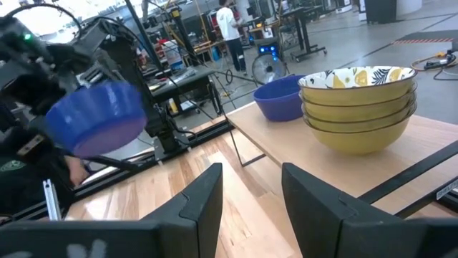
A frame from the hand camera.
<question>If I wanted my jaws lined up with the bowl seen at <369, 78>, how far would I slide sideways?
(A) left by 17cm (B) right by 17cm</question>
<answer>B</answer>
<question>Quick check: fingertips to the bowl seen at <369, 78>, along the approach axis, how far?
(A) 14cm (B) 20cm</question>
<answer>B</answer>
